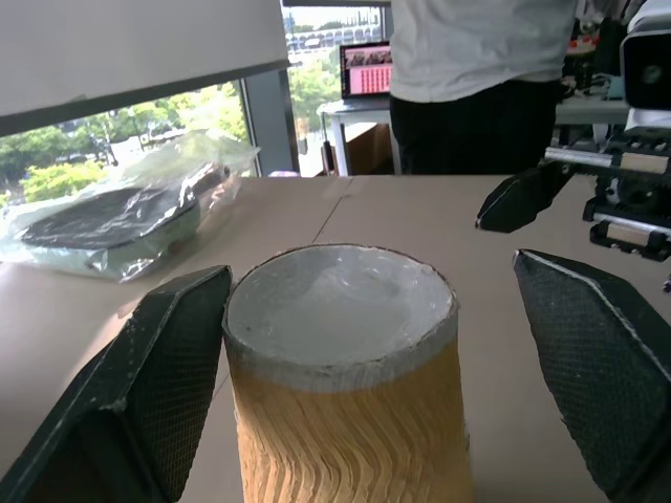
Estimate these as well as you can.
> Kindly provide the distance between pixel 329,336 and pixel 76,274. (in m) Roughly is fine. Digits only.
0.50
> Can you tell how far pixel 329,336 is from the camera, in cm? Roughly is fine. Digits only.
8
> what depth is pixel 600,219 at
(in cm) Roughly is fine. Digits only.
20
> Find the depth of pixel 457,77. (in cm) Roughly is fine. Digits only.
80
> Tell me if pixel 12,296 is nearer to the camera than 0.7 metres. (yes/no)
yes
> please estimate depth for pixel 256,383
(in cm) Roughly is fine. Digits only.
8
